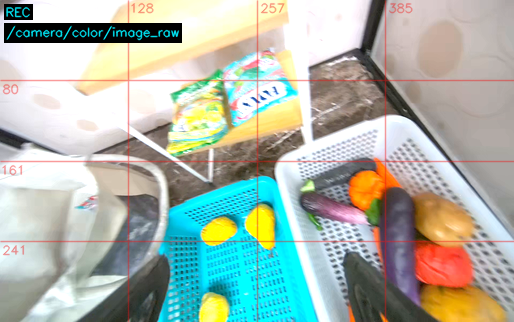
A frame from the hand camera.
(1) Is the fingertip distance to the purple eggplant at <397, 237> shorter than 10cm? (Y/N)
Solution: N
